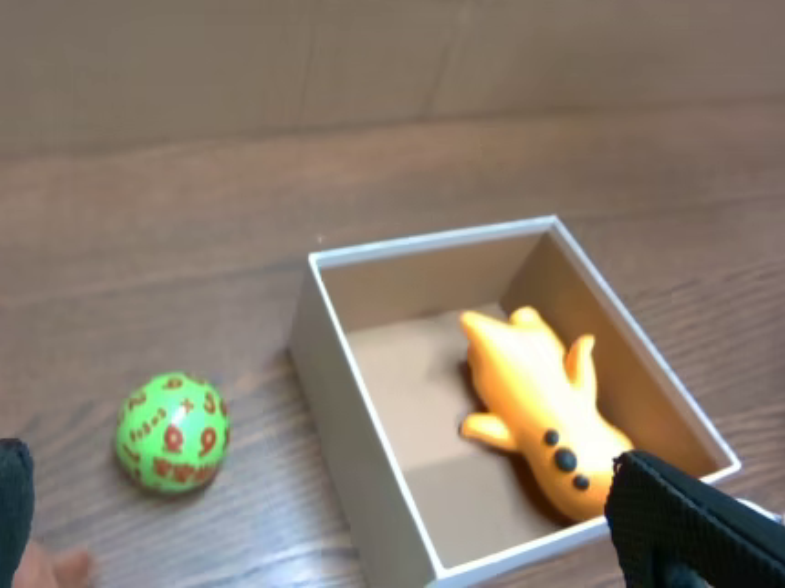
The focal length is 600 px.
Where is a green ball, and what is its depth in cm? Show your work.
Pixel: (172, 439)
Edge pixels: (172, 373), (172, 492)
Apparent size = 492 - 373 = 119 px
Real size ≈ 6.4 cm
Depth = focal length × real size / apparent size = 600 × 6.4 / 119 = 32.3 cm
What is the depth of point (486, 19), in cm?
56.3
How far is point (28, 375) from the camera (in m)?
0.39
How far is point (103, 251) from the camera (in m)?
0.46
